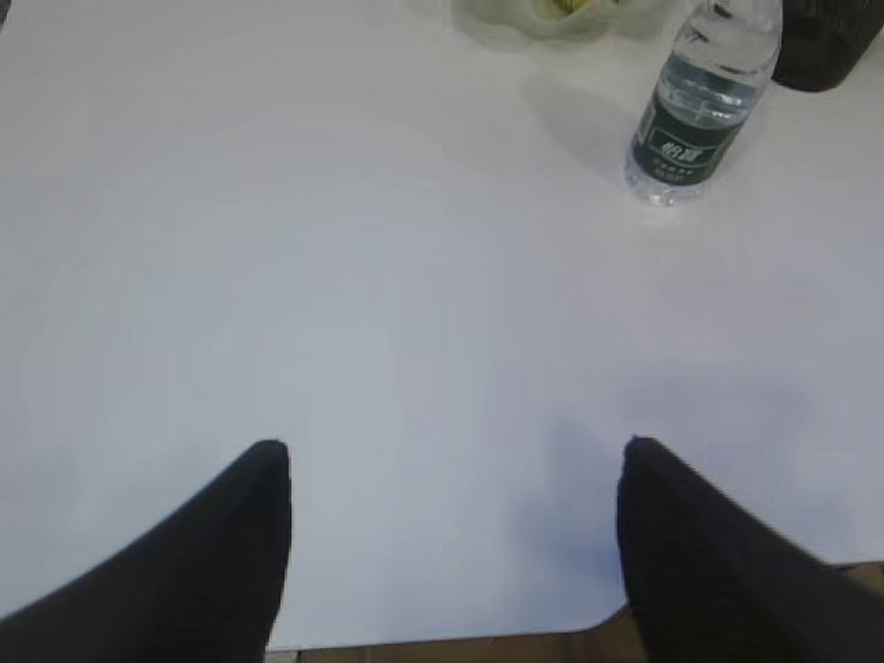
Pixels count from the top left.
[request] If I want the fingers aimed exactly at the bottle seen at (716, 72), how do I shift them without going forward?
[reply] Right by 14.9 cm, up by 5.9 cm
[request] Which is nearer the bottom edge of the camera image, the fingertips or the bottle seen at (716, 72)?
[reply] The fingertips
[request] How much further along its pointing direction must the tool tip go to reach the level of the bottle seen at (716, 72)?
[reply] 30.6 cm
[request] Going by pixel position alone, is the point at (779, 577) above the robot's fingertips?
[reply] No
